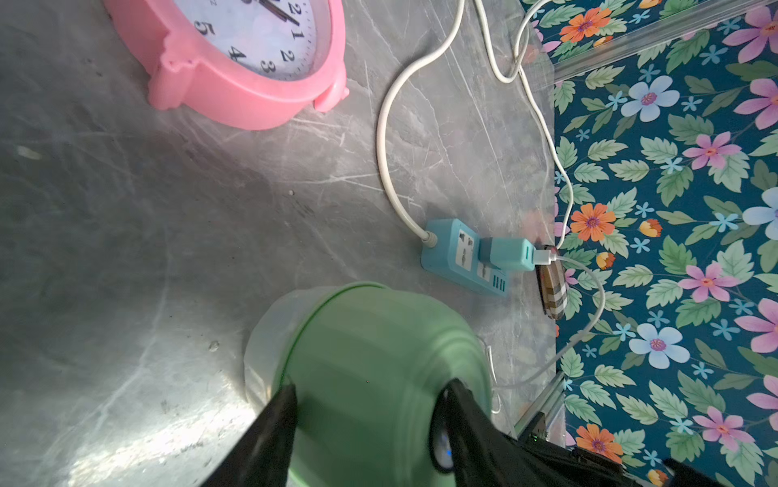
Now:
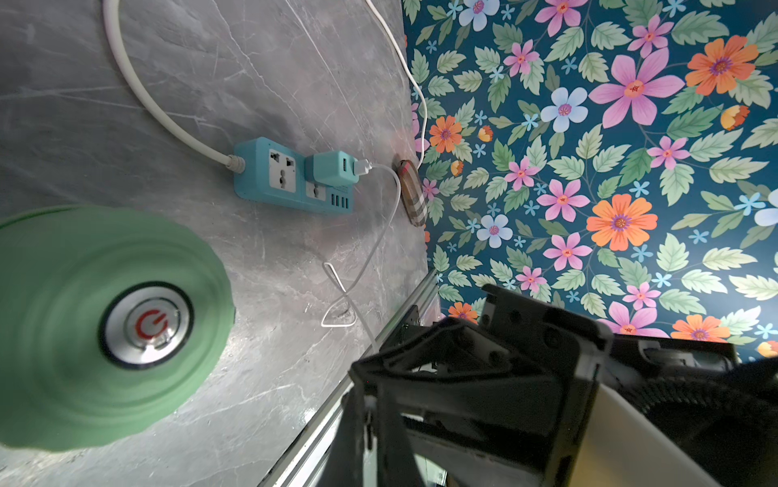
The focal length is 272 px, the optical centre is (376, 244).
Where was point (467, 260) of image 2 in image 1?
[612, 373]
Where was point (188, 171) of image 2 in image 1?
[397, 242]
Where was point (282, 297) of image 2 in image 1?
hidden
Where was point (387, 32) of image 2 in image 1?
[541, 123]
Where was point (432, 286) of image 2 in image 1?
[558, 393]
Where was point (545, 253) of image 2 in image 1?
[750, 398]
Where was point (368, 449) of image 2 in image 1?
moved
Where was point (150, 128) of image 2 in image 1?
[383, 205]
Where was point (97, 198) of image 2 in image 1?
[347, 258]
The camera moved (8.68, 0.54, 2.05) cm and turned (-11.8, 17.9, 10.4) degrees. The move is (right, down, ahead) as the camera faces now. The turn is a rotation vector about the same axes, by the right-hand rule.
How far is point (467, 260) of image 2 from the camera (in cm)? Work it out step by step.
In image 1: (612, 373)
Lens distortion: small, but non-square pixels can throw off triangulation
Depth: about 80.8 cm
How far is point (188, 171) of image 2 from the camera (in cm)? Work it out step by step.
In image 1: (397, 242)
Lens distortion: small
With the camera's turn undone = (397, 242) rotated by (11.8, -17.9, -10.4) degrees = (304, 188)
Disparity in x = 304 - 188 = 116 px
Pixels from centre = 304 - 376 = -72 px
Depth = (focal length * move right - pixels from centre * move ahead) / disparity = (272 * 8.68 - (-72) * 2.05) / 116 = (2360.96 - (-147.6)) / 116 = 2508.56 / 116 = 21.6 cm
